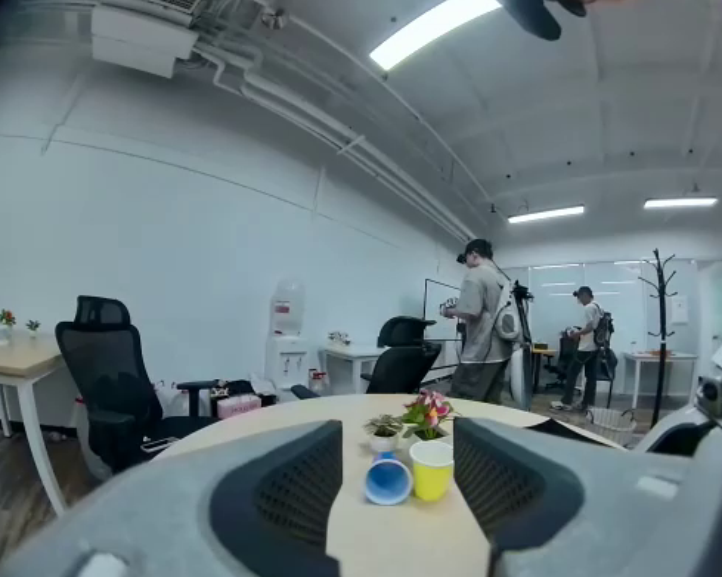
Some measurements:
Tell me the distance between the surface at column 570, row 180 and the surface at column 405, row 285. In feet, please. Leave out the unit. 10.7
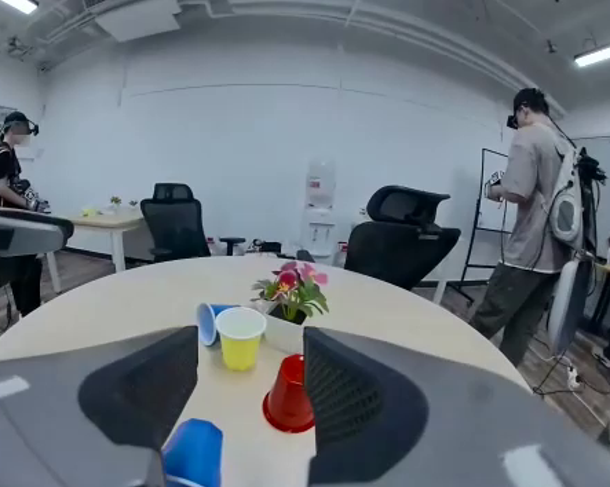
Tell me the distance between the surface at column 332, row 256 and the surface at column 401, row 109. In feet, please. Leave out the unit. 5.9
